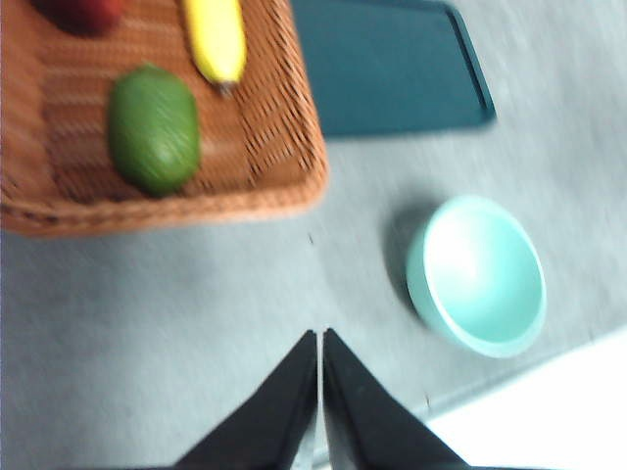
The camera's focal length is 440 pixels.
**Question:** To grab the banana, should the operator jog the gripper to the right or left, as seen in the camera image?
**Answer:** Left

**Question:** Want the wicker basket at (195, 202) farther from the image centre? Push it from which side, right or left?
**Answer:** Right

